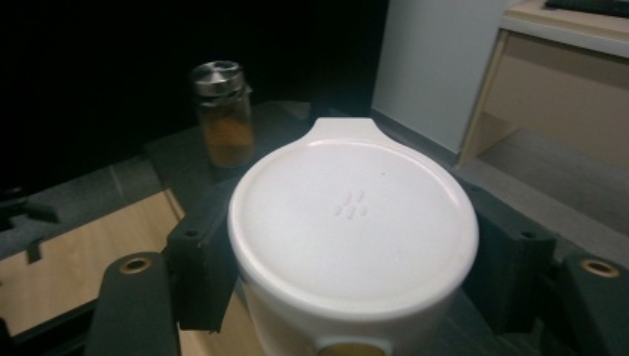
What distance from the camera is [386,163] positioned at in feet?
0.312

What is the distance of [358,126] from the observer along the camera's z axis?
0.124 meters

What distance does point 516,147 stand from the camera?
2.027 m

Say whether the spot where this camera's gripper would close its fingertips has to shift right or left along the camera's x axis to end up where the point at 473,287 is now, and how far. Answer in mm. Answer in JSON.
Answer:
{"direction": "right", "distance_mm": 34}

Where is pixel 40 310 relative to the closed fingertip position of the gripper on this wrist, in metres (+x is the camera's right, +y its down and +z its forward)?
(-0.472, 0.219, 0.431)

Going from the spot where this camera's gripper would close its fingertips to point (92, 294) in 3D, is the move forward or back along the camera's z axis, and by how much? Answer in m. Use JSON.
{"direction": "forward", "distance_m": 0.455}

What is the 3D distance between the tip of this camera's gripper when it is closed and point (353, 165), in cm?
2.1

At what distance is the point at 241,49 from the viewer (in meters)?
1.268

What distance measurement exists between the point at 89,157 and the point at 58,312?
2.474ft

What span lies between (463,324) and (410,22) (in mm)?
1687

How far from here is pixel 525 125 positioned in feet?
4.850

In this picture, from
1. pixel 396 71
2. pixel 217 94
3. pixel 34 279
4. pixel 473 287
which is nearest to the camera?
pixel 473 287

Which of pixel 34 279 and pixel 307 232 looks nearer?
pixel 307 232

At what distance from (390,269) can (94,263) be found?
2.360 ft

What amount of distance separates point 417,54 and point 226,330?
161.4cm

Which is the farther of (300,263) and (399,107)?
(399,107)

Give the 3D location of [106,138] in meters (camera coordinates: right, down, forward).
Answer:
(-0.738, -0.139, 1.137)

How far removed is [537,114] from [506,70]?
0.241 metres

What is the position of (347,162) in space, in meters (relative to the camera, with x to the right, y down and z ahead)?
(0.010, -0.005, 0.095)

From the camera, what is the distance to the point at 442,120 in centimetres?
174.4

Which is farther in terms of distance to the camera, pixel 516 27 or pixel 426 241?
pixel 516 27

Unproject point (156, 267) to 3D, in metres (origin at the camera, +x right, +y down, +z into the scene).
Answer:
(-0.032, 0.018, 0.066)

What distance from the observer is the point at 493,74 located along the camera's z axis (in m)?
1.472

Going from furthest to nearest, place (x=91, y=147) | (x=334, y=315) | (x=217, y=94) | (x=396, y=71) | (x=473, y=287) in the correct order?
1. (x=396, y=71)
2. (x=91, y=147)
3. (x=217, y=94)
4. (x=473, y=287)
5. (x=334, y=315)

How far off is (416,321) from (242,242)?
0.041 m

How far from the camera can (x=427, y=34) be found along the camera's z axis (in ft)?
5.207

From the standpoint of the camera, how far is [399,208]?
83 mm
